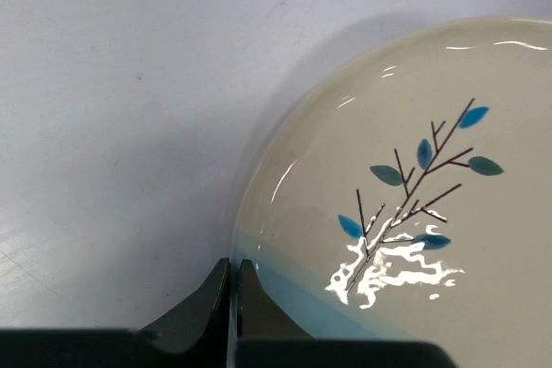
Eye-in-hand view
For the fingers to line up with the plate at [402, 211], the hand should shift seven centimetres right.
